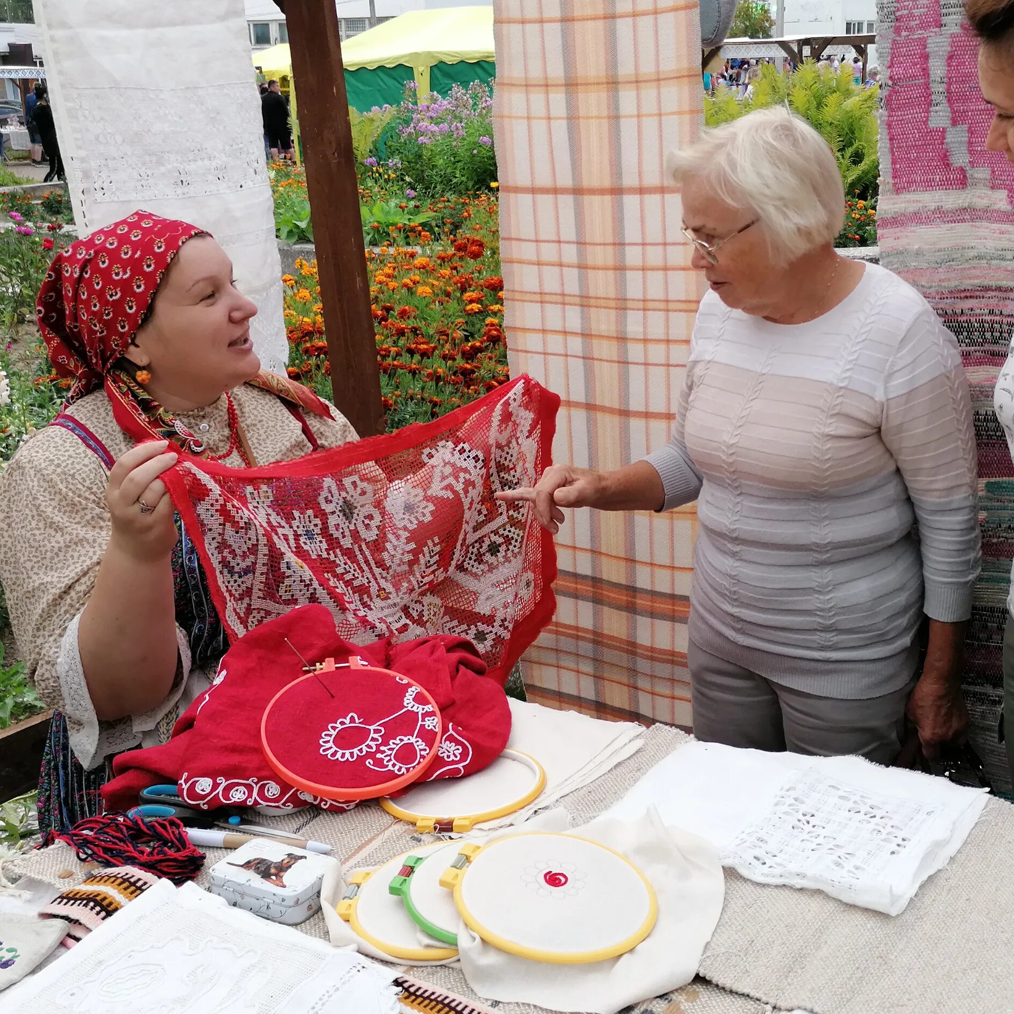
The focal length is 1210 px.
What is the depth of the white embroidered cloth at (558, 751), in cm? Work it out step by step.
Edges: (508, 705), (645, 731)
Real size ≈ 22.1 cm
Apparent size = √((645 − 508)² + (731 − 705)²) = 139 px
Distance from the camera = focal length × real size ÷ apparent size = 1210 × 22.1 ÷ 139 = 192.4 cm
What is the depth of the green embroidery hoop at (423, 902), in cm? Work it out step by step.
Edges: (449, 843), (449, 946)
Real size ≈ 13.0 cm
Apparent size = 946 − 843 = 103 px
Distance from the camera = focal length × real size ÷ apparent size = 1210 × 13.0 ÷ 103 = 152.7 cm
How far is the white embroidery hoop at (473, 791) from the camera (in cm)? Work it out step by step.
Edges: (395, 817), (538, 762)
Real size ≈ 22.6 cm
Apparent size = √((538 − 395)² + (817 − 762)²) = 153 px
Distance from the camera = focal length × real size ÷ apparent size = 1210 × 22.6 ÷ 153 = 178.7 cm
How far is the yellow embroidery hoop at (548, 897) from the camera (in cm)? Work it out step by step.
Edges: (442, 886), (652, 886)
Real size ≈ 24.4 cm
Apparent size = 652 − 442 = 210 px
Distance from the camera = focal length × real size ÷ apparent size = 1210 × 24.4 ÷ 210 = 140.6 cm
